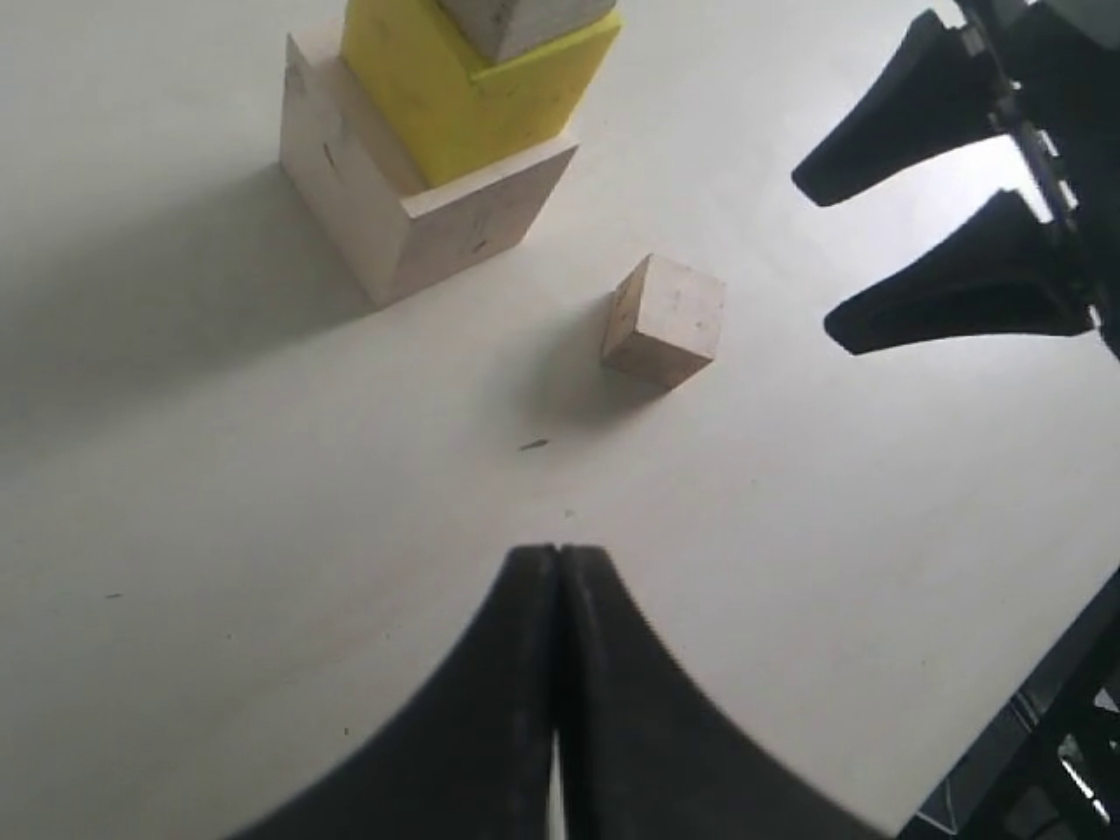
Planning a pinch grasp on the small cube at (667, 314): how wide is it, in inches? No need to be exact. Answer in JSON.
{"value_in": 2}
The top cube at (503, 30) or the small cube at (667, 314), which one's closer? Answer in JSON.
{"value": "top cube"}
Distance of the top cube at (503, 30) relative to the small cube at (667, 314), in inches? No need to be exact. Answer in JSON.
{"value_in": 6}
